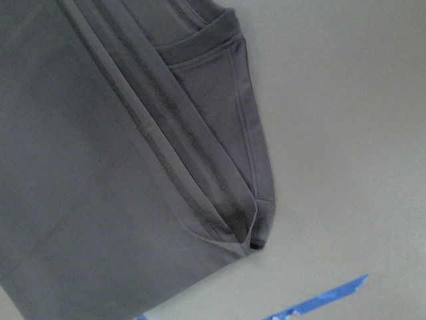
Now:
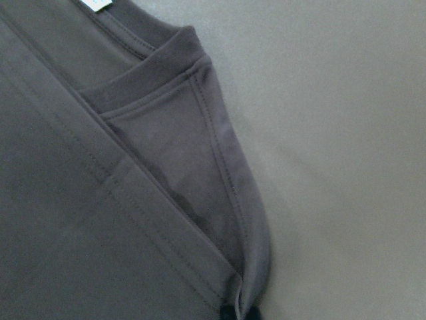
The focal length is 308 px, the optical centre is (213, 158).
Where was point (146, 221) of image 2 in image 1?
[205, 145]
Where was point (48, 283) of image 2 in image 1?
[147, 170]
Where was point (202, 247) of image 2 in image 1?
[236, 166]
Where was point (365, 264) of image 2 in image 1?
[334, 195]
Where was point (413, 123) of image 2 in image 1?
[397, 111]
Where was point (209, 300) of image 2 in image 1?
[235, 196]
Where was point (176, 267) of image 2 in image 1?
[219, 175]
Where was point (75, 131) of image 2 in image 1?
[167, 81]
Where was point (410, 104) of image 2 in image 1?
[399, 97]
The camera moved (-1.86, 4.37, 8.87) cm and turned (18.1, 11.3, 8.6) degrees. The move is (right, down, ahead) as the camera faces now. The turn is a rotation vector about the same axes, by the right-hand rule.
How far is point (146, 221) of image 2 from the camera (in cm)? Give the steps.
Match in image 1: (205, 145)
Lens distortion: small
With the camera's turn undone = (205, 145) rotated by (-18.1, -11.3, -8.6) degrees = (147, 252)
Disparity in y = 252 - 221 = 31 px
Pixels from centre = 252 - 158 = 94 px
Depth = (focal length · move down - pixels from centre · move ahead) / disparity = (308 · 4.37 - 94 · 8.87) / 31 = (1345.96 - 833.78) / 31 = 512.18 / 31 = 16.5 cm
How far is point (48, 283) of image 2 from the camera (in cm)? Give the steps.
Match in image 1: (147, 170)
Lens distortion: small
With the camera's turn undone = (147, 170) rotated by (-18.1, -11.3, -8.6) degrees = (83, 293)
Disparity in x = 83 - 48 = 35 px
Pixels from centre = 83 - 213 = -130 px
Depth = (focal length · move right - pixels from centre · move ahead) / disparity = (308 · (-1.86) - (-130) · 8.87) / 35 = (-572.88 - (-1153.1)) / 35 = 580.22 / 35 = 16.6 cm
